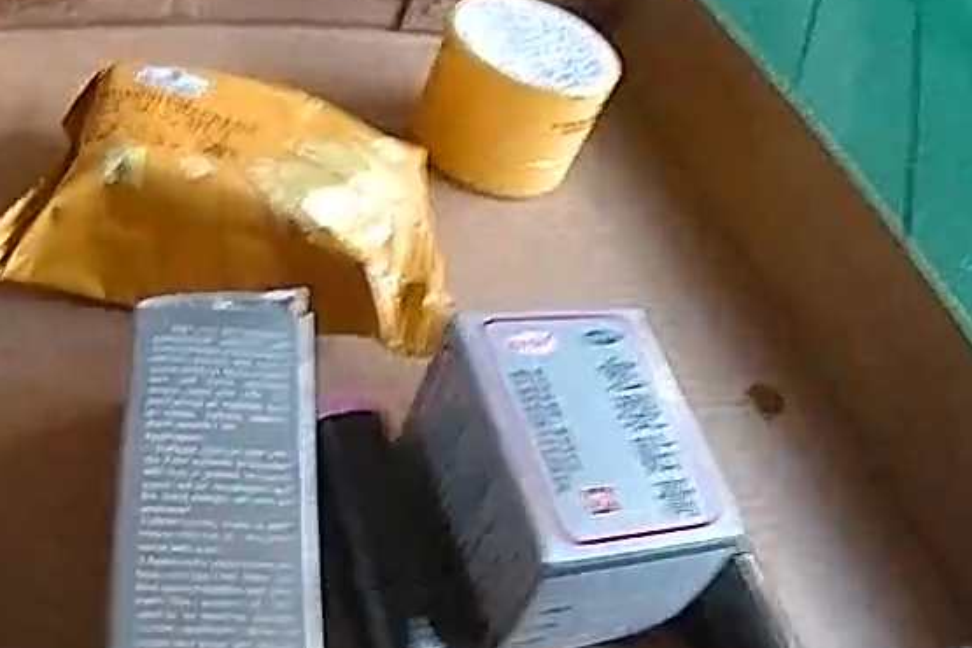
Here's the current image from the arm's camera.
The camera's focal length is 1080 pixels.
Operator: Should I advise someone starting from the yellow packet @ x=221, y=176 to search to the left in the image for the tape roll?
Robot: no
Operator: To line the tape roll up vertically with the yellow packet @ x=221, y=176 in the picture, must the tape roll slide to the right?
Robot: no
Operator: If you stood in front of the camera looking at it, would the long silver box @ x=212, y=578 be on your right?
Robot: yes
